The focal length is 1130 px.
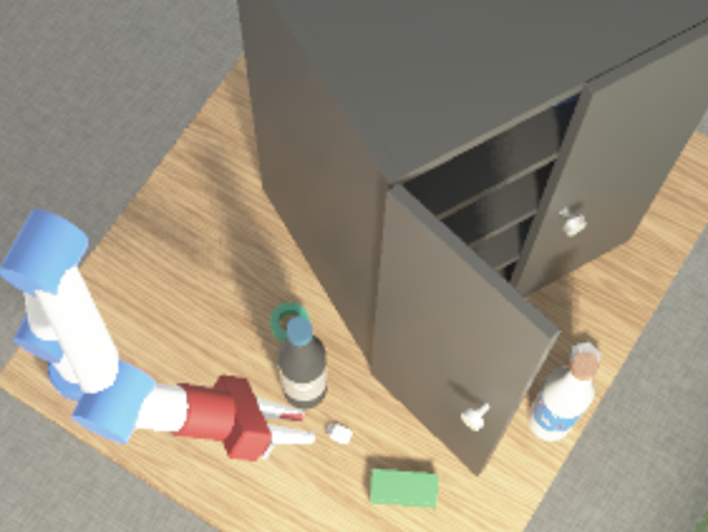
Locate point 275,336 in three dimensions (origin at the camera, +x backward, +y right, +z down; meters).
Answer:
(-1.542, -0.107, 0.097)

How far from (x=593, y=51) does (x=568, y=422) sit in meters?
0.51

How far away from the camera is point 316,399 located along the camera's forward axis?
4.863ft

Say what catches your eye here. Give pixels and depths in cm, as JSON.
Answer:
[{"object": "bottle", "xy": [303, 366], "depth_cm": 136.6}, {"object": "block", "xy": [404, 487], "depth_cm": 143.8}]

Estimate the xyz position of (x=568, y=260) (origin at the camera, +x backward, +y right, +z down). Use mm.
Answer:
(-1530, 285, -5)

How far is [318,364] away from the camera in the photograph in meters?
1.38

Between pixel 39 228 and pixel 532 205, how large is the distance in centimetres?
56.3

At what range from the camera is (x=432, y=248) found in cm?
104.6

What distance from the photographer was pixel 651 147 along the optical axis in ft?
4.28

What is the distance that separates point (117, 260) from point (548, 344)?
0.79 m

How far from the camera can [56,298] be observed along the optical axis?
3.541ft

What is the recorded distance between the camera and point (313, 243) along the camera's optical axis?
1.49 meters

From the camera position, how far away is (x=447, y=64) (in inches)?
42.87

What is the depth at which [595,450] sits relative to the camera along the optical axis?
6.990 ft
